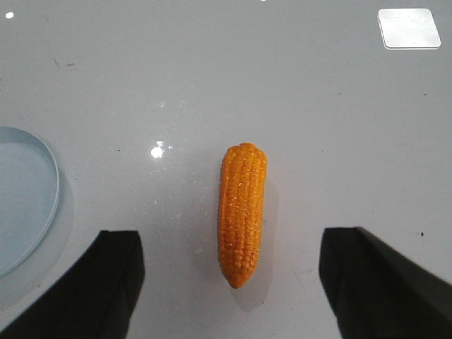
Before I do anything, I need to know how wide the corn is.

0.040 m

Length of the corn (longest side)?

0.137 m

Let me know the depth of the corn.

0.335 m

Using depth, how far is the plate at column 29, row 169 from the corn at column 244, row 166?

0.246 m

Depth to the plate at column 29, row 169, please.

0.395 m

